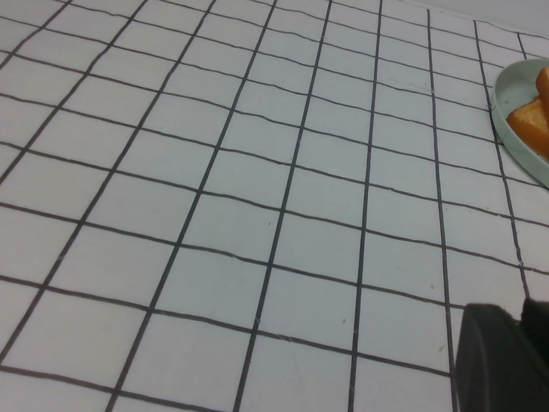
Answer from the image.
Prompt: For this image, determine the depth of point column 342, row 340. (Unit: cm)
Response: 24.0 cm

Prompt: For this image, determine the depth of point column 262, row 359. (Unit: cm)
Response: 22.8 cm

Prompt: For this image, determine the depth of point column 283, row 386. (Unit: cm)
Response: 22.1 cm

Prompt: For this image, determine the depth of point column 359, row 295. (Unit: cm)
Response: 25.9 cm

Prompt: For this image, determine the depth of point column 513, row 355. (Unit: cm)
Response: 9.2 cm

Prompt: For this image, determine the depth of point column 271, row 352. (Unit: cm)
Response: 23.1 cm

